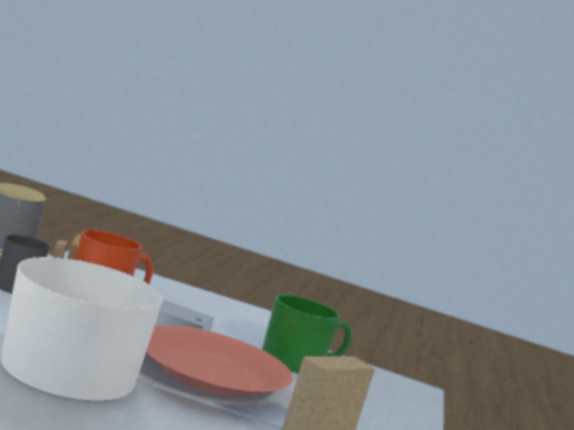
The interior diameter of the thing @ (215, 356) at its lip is 17.6 cm.
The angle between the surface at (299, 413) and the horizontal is 90 degrees.
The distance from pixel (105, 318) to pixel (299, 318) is 33.7 cm.
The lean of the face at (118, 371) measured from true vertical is 3 degrees.
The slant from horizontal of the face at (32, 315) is 87 degrees.
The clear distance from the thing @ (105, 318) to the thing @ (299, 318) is 22.7 cm.
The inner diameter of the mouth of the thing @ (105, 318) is 14.8 cm.
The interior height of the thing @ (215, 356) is 1.8 cm.
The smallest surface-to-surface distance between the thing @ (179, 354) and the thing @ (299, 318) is 3.3 cm.
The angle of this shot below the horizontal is 8 degrees.
